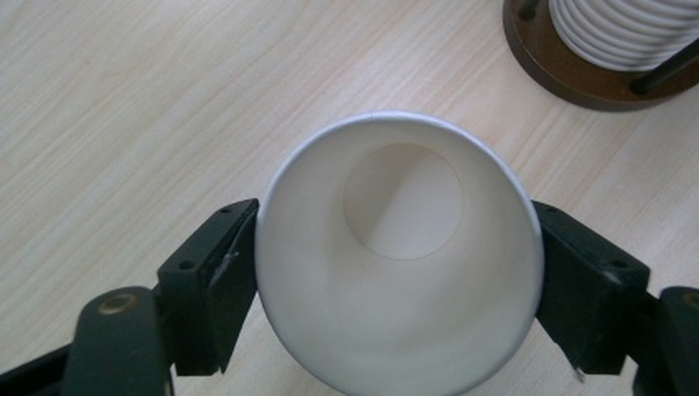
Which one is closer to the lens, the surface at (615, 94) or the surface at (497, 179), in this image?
The surface at (497, 179)
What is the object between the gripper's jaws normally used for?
holding drinks
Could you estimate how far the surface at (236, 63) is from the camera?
0.195 m
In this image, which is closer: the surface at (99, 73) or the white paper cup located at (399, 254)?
The white paper cup located at (399, 254)
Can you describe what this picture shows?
A black gripper holds an empty white cup above a light wood-grain surface, with a stack of ridged white items on a round brown base in the top right corner.
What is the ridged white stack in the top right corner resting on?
a round brown base
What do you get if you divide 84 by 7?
84 divided by 7 is 12.
